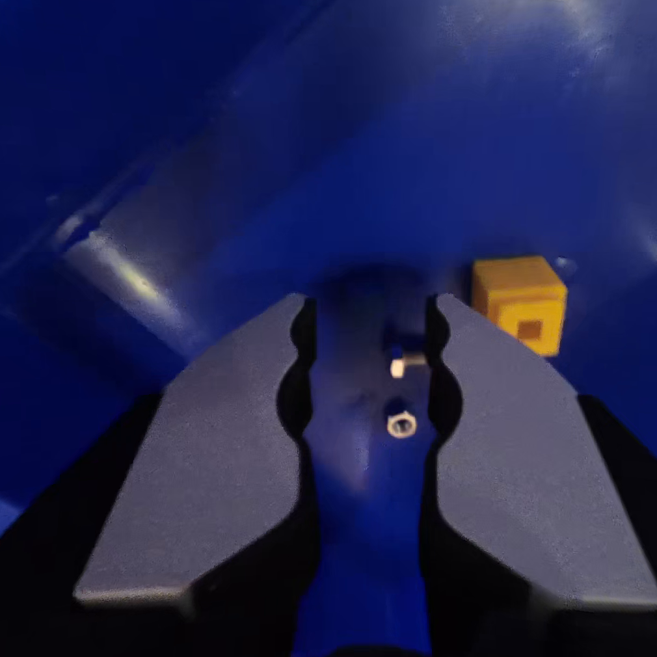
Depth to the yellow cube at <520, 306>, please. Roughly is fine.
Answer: Roughly 0.13 meters.
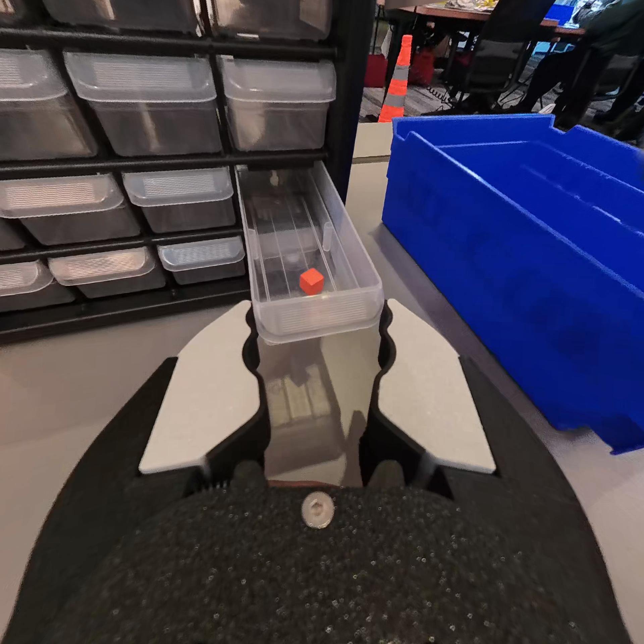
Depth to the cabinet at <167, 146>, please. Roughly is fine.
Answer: Roughly 0.14 meters.
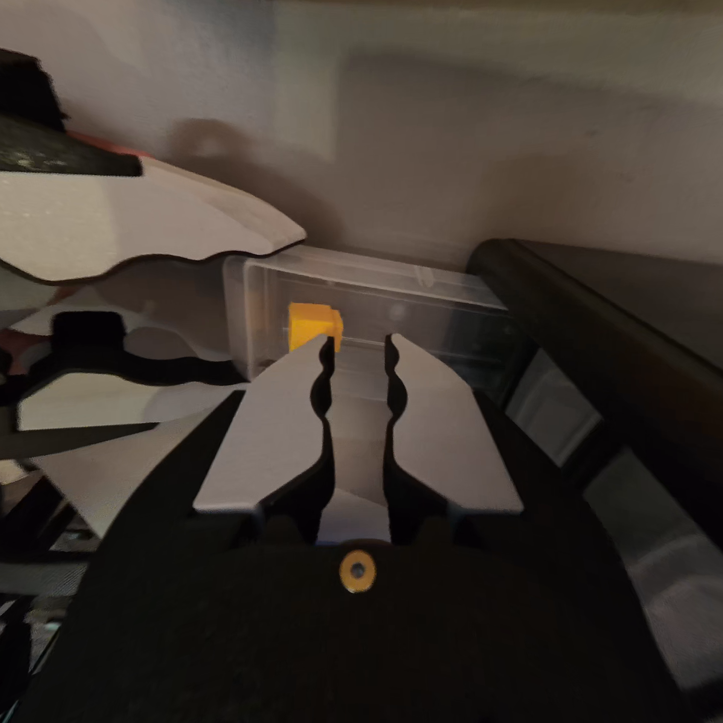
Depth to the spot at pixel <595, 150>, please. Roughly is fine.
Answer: Roughly 0.14 meters.
